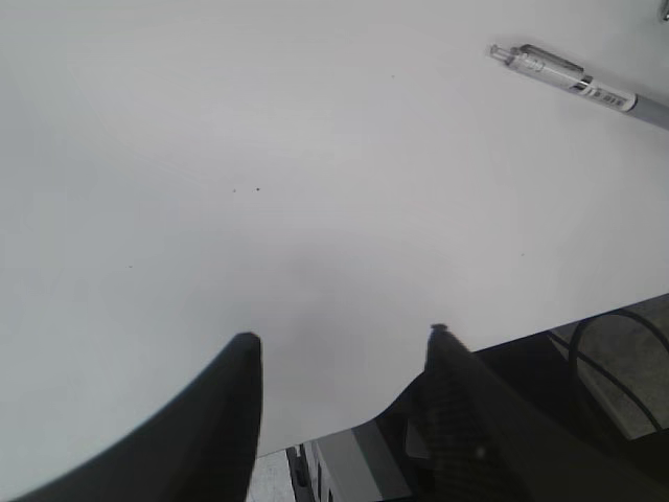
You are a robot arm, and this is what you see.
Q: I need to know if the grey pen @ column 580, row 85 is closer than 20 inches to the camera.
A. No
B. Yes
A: B
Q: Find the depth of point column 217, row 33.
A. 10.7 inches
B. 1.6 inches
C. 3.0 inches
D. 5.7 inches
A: A
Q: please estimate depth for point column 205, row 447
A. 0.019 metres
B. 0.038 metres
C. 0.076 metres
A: C
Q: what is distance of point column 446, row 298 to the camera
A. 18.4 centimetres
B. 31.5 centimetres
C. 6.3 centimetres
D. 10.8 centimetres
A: B
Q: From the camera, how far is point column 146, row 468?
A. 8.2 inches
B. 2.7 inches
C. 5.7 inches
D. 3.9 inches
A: B
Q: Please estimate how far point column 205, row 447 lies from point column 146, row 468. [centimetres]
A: 1.0 centimetres
